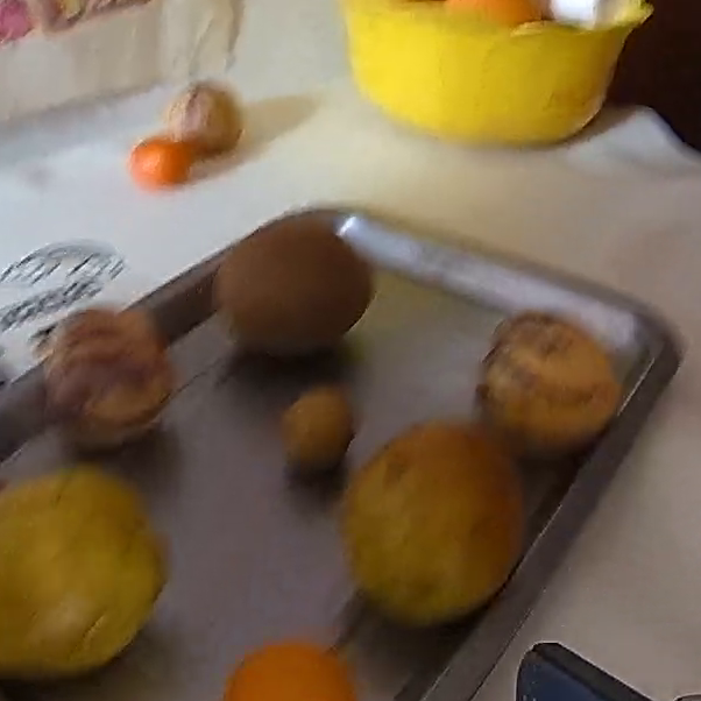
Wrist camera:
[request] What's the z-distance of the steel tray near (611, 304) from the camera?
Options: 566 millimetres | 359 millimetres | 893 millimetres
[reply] 359 millimetres
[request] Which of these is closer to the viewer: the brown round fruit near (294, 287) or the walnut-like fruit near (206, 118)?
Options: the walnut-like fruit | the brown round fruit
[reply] the brown round fruit
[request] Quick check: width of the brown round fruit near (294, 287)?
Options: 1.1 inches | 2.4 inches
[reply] 2.4 inches
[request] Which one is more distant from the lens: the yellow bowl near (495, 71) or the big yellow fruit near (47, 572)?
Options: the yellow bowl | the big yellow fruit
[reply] the yellow bowl
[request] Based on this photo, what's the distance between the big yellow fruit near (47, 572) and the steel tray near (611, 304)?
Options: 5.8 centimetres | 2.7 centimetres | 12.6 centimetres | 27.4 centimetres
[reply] 27.4 centimetres
